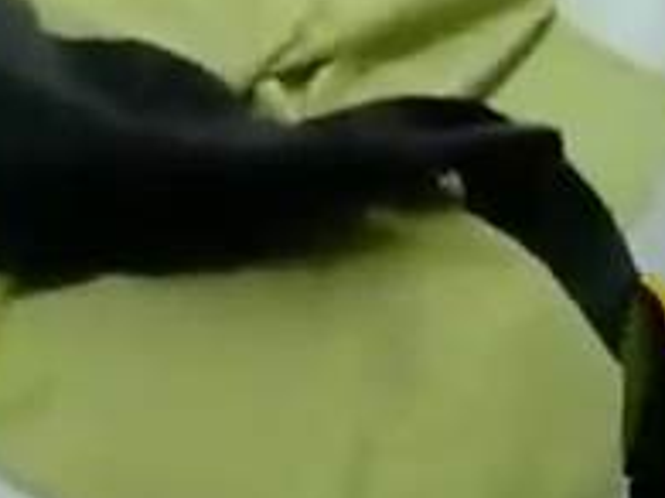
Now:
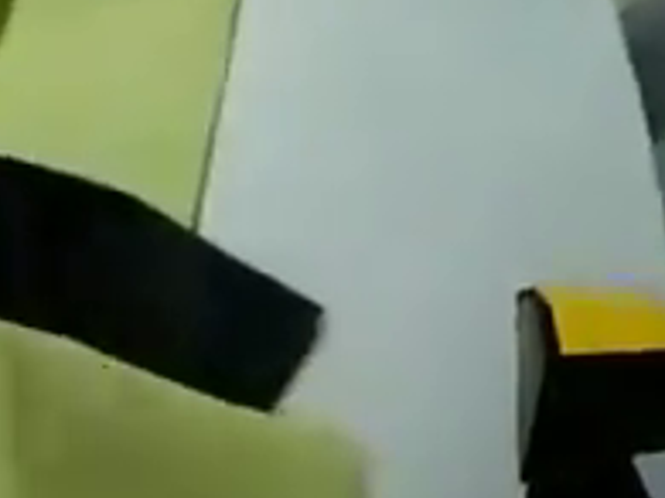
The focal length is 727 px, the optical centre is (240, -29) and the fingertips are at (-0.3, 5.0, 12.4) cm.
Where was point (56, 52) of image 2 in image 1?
[562, 85]
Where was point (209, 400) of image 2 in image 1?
[599, 344]
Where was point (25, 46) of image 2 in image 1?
[540, 69]
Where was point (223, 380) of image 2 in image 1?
[604, 338]
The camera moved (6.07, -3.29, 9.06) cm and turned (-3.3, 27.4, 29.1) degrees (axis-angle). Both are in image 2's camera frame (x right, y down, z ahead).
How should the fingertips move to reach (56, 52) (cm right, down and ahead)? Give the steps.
Match in image 1: (562, 85)
Lens distortion: too large to triangulate
Depth ≈ 23.9 cm
Right of the camera ≈ -6.2 cm
Down from the camera ≈ 2.8 cm
From the fingertips = (right, down, depth) − fingertips = (-6.2, 2.8, 23.9) − (-0.3, 5.0, 12.4) = (-5.9, -2.2, 11.5) cm
Between the fingers? no
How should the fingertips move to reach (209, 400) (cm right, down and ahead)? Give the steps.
Match in image 1: (599, 344)
Lens distortion: too large to triangulate
Depth ≈ 13.9 cm
Right of the camera ≈ -0.7 cm
Down from the camera ≈ 9.4 cm
From the fingertips = (right, down, depth) − fingertips = (-0.7, 9.4, 13.9) − (-0.3, 5.0, 12.4) = (-0.4, 4.4, 1.5) cm
Between the fingers? no
